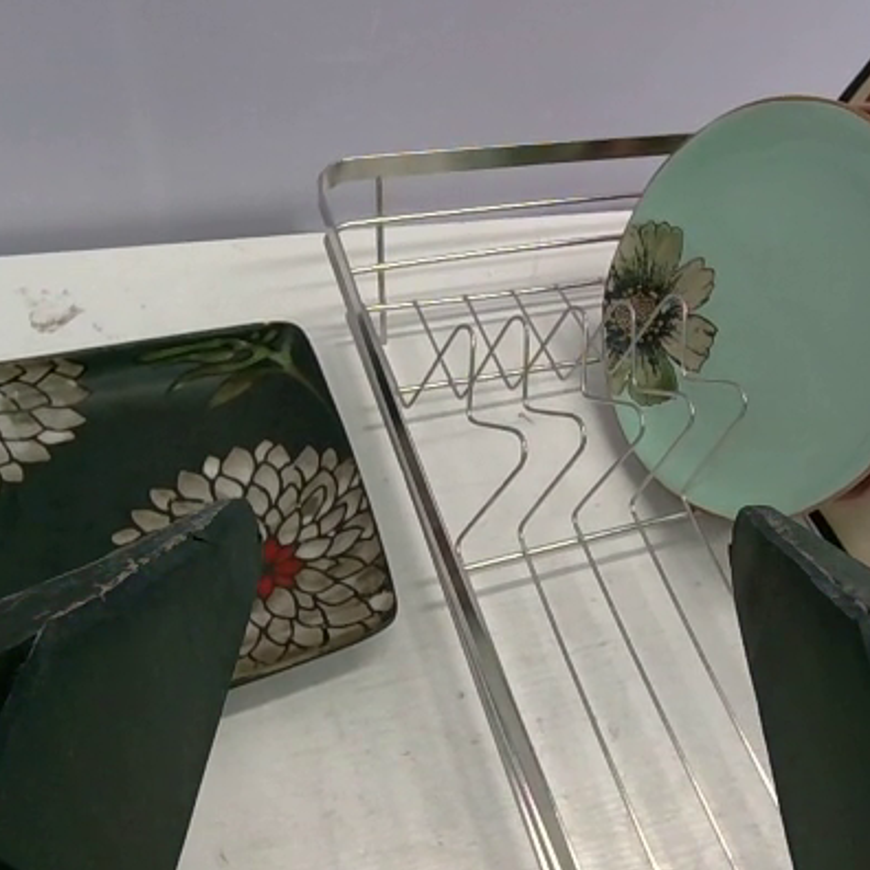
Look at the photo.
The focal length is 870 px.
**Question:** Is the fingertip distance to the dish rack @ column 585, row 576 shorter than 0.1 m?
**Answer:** no

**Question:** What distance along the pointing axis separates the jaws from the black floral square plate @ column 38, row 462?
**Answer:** Looks like 0.159 m.

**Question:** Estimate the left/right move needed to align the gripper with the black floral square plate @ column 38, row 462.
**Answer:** It comes to 0.224 m left.

